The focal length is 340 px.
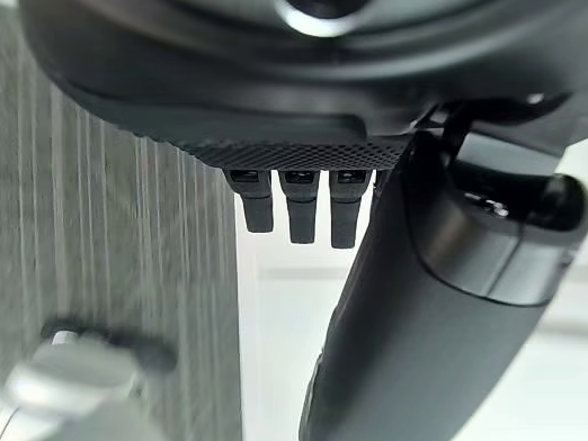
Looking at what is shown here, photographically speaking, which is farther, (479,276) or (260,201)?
(260,201)

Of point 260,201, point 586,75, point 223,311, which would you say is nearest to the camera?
point 586,75

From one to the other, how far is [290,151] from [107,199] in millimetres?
578

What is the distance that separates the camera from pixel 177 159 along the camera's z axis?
2.078 feet

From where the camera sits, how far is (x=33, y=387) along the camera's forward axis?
9.79 inches

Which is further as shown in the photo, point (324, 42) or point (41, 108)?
point (41, 108)

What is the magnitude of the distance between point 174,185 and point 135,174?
2.38 inches

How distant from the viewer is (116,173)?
59.0 centimetres

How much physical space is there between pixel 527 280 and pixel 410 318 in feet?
0.066

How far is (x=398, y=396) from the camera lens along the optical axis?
7.0cm

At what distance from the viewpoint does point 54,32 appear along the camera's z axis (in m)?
0.053

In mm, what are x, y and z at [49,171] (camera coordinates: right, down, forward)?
(-363, -72, 551)

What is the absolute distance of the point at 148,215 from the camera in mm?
609

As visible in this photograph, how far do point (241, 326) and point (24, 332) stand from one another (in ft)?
1.069

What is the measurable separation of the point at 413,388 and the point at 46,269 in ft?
2.030

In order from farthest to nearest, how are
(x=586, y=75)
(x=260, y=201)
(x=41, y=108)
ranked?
1. (x=41, y=108)
2. (x=260, y=201)
3. (x=586, y=75)

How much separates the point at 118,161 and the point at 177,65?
0.606 meters

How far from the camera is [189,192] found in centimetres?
64.2

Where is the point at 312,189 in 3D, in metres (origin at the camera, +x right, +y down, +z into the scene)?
(0.008, -0.013, 0.142)

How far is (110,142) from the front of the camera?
0.588 m

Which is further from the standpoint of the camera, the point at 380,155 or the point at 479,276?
the point at 380,155

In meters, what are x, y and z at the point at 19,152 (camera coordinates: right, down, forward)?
(-0.394, -0.097, 0.537)

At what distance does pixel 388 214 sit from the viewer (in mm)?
61
